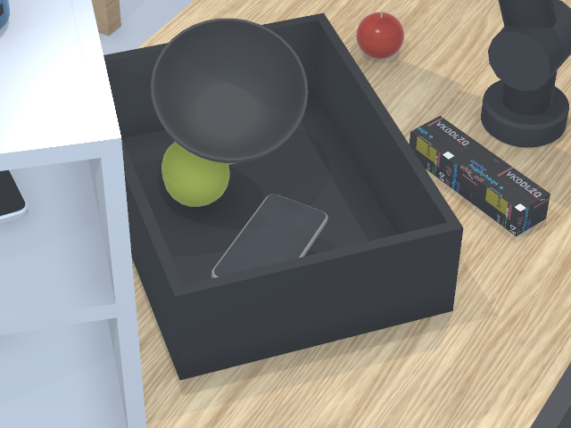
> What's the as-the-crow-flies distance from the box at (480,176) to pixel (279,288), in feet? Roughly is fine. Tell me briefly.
The 3D distance between the box at (480,176) and pixel (279,288) comes to 1 ft.
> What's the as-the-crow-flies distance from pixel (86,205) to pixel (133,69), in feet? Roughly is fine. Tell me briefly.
The 3D distance between pixel (86,205) and pixel (133,69) comes to 2 ft.
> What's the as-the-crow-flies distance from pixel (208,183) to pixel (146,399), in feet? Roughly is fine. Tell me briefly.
The 3D distance between pixel (208,183) and pixel (146,399) comes to 1 ft.
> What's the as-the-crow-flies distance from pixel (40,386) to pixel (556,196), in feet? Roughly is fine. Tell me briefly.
The 3D distance between pixel (40,386) and pixel (556,196) comes to 2 ft.
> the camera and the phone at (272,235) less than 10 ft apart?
Yes.
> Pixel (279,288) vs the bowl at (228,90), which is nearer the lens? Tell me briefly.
Of the bowl at (228,90) and pixel (279,288), the one nearer the lens is pixel (279,288).
